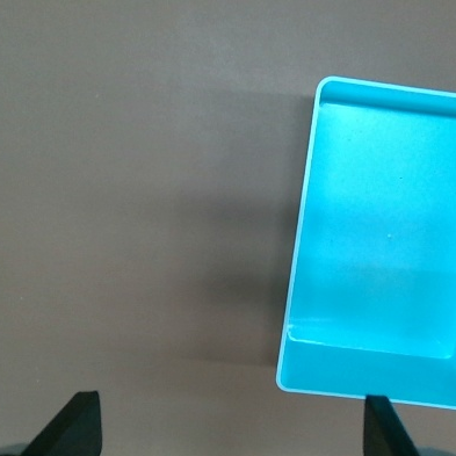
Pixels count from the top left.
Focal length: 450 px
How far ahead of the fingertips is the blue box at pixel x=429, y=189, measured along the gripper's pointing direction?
37 centimetres
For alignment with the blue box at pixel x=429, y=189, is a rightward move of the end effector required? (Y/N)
Y
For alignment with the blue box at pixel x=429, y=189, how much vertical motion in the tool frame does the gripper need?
8 centimetres up
